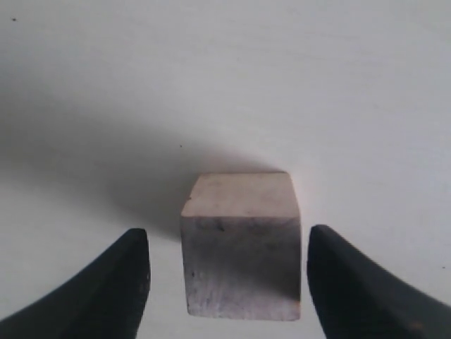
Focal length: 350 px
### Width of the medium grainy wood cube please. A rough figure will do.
Approx. 4 centimetres

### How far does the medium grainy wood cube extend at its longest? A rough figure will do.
Approx. 5 centimetres

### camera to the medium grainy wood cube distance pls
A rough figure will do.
Approx. 11 centimetres

